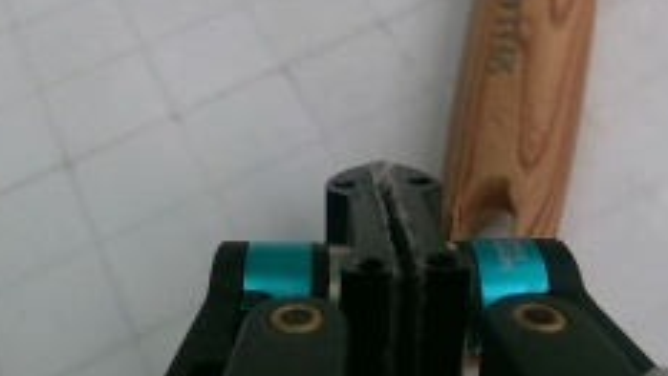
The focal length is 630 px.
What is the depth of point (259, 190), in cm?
12.1
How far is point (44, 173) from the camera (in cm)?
12.4
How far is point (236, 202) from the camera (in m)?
0.120
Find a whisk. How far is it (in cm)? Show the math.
Location: (534, 38)
Endpoints: (468, 34), (590, 54)
Size in the image = √((590 − 468)² + (54 − 34)²) = 124 px
Physical size ≈ 2.3 cm
Depth = focal length × physical size ÷ size in the image = 630 × 2.3 ÷ 124 = 11.7 cm
